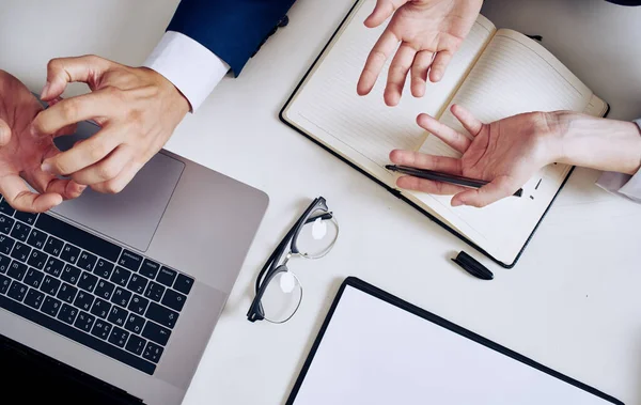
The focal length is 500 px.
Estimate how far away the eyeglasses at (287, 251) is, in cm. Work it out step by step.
Edge pixels: (321, 196), (250, 321)
Actual size parallel to the image plane ~ 21.2 cm
Size in the image = sqrt((321 - 250)**2 + (321 - 196)**2) = 144 px
Depth = focal length * actual size / size in the image = 500 * 21.2 / 144 = 73.6 cm
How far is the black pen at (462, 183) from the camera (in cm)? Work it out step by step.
Edge pixels: (385, 165), (522, 193)
Actual size parallel to the image plane ~ 19.4 cm
Size in the image = sqrt((522 - 385)**2 + (193 - 165)**2) = 140 px
Depth = focal length * actual size / size in the image = 500 * 19.4 / 140 = 69.3 cm
